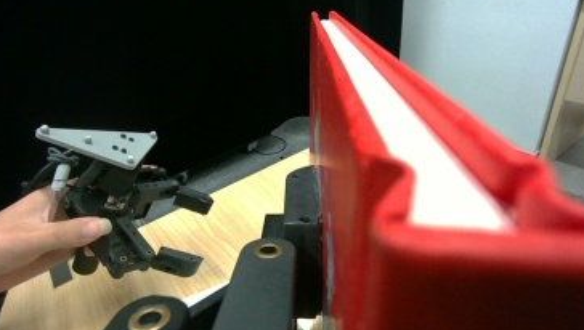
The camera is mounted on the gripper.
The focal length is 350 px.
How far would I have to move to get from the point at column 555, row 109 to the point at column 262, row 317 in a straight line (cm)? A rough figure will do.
Estimated: 160 centimeters.
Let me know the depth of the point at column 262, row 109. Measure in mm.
I'd say 1719 millimeters.
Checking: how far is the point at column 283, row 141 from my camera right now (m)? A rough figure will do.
It's roughly 2.00 meters from the lens.
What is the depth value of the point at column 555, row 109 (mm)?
It's 1278 millimeters away.
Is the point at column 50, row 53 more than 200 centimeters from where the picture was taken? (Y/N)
N
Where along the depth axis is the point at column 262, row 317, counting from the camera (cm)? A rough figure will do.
Maybe 6 centimeters.
